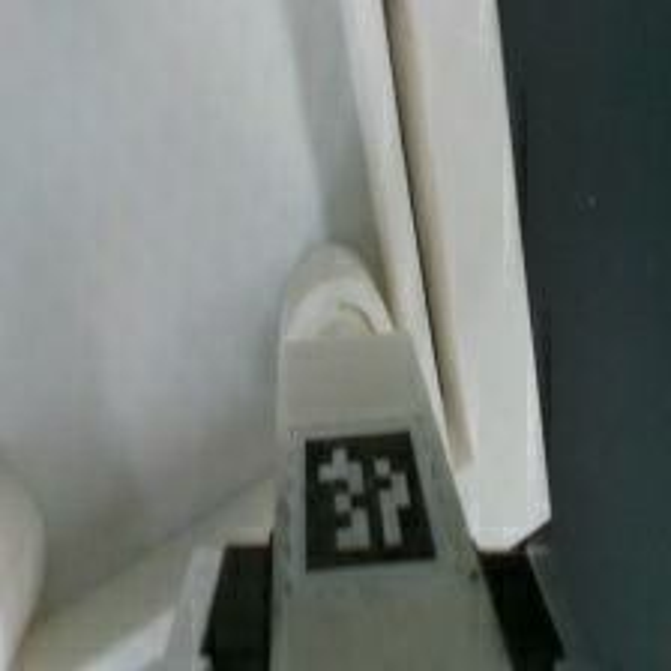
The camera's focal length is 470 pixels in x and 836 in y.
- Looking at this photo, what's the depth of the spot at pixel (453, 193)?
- The spot at pixel (453, 193) sits about 12.2 cm away.
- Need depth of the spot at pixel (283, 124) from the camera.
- About 14.2 cm.
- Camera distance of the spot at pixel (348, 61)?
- The camera is 14.1 cm from the spot at pixel (348, 61).
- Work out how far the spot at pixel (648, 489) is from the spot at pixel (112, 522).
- About 19.2 cm, straight-line.
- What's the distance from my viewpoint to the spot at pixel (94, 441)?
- It's about 15.1 cm away.
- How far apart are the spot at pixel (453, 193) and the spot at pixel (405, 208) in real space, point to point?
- Straight line: 1.2 cm.
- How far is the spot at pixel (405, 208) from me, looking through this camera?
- 12.2 cm, roughly.
